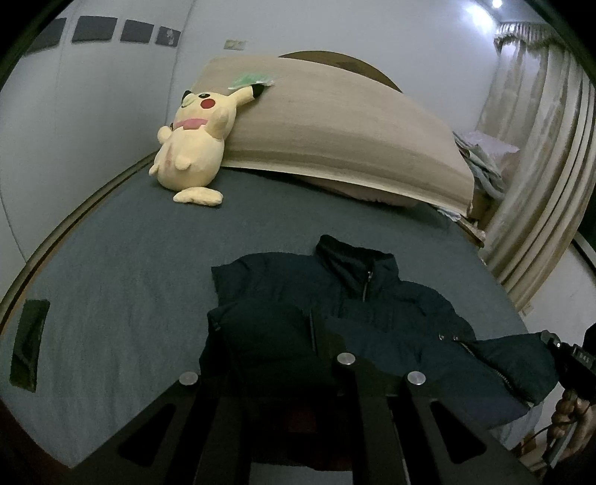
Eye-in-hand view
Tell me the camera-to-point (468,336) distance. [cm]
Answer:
35.2
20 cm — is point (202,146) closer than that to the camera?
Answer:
no
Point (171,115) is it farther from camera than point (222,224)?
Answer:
yes
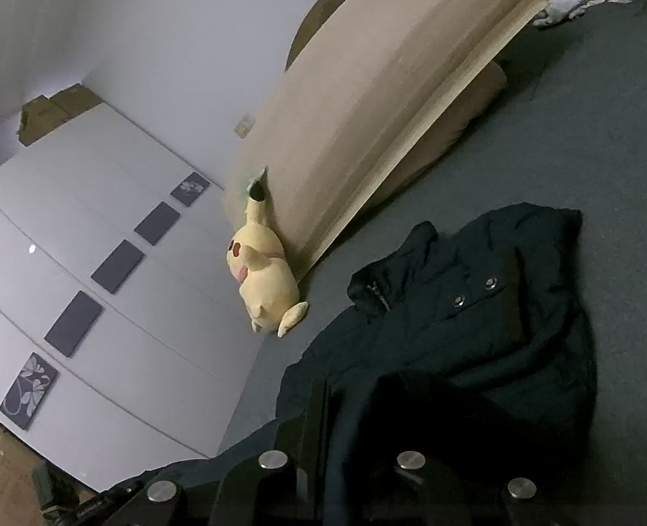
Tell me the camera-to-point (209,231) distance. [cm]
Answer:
218.8
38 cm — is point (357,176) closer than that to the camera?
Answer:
no
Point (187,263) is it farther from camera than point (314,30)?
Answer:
yes
